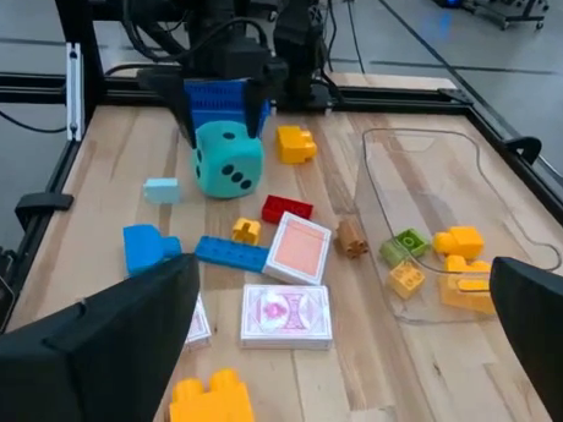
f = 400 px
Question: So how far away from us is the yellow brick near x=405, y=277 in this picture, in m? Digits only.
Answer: 0.42

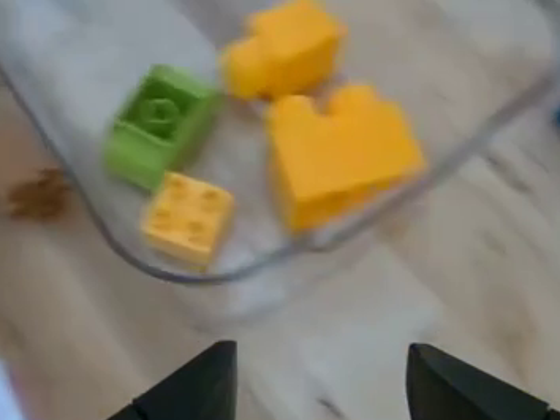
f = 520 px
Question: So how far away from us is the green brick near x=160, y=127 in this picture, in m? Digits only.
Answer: 0.24

